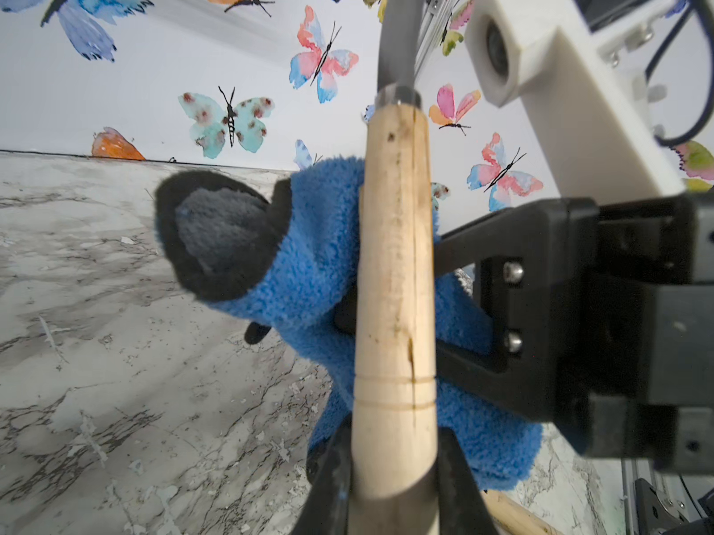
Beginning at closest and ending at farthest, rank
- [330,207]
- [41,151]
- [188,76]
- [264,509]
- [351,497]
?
[351,497]
[330,207]
[264,509]
[41,151]
[188,76]

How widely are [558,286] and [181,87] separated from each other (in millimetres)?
520

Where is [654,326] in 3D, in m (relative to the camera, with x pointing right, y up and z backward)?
(0.066, -0.012, -0.061)

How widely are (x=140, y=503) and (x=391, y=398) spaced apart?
20.9 cm

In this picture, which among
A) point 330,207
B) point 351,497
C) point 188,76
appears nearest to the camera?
point 351,497

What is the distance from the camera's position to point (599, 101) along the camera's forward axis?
0.083 metres

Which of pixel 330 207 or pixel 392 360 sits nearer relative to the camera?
pixel 392 360

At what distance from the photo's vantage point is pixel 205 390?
0.252m

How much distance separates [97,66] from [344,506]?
50.3 cm

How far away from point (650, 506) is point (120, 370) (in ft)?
1.940

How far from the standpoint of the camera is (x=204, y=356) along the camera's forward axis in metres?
0.272

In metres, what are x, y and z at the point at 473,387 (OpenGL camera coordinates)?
(0.039, -0.037, -0.095)

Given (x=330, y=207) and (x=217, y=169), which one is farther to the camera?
(x=217, y=169)

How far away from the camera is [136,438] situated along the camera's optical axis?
214mm

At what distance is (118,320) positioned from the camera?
0.266 meters

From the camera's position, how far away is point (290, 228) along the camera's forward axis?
0.096 metres

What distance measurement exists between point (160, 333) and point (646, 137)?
1.073ft

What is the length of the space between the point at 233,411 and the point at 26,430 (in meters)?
0.114

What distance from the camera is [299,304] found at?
95mm

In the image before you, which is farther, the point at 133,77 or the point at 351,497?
the point at 133,77

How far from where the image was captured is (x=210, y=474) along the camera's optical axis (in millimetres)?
214

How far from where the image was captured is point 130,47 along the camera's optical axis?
384 mm

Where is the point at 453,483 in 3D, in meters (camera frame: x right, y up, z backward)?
(0.022, -0.046, -0.066)
